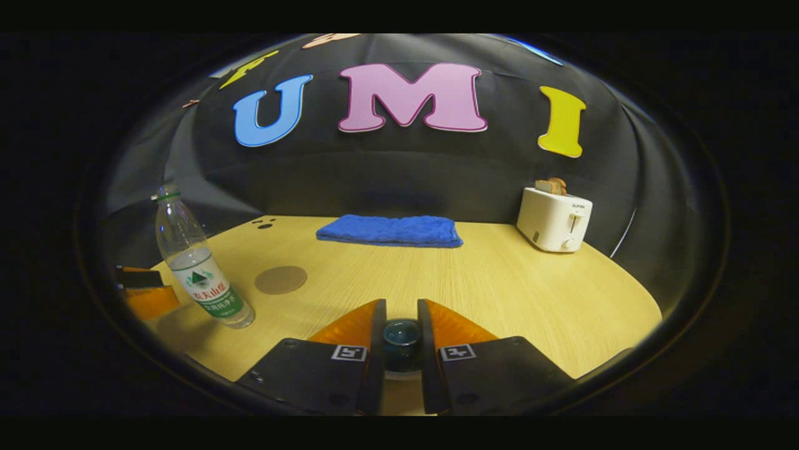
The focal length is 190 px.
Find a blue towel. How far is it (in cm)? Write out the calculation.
Position in the image: (426, 230)
Endpoints: (320, 228), (456, 232)
Span in pixels = √((456 − 320)² + (232 − 228)²) = 136 px
True span ≈ 32.7 cm
Depth = focal length × true span ÷ span in pixels = 190 × 32.7 ÷ 136 = 45.7 cm
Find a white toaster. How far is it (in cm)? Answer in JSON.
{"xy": [553, 214], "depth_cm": 30.3}
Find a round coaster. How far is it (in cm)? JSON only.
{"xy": [278, 280], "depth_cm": 26.0}
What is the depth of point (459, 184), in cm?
46.5
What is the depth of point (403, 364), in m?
0.090
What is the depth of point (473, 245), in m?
0.403
